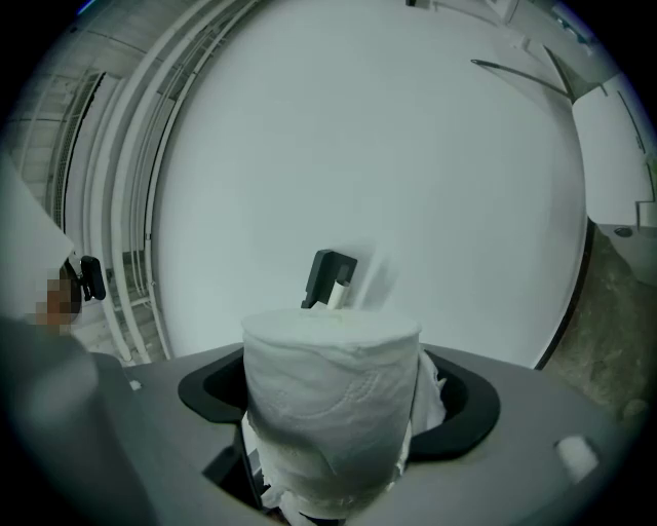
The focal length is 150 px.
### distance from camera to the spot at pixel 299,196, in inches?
16.8 inches

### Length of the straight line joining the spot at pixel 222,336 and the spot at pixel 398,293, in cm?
82.5 centimeters

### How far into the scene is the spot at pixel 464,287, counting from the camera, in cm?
35.9 centimeters

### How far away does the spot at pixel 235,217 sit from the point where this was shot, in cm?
49.9 centimeters

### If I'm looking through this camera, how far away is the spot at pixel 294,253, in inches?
18.6 inches

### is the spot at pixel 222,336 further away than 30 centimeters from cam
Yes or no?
yes

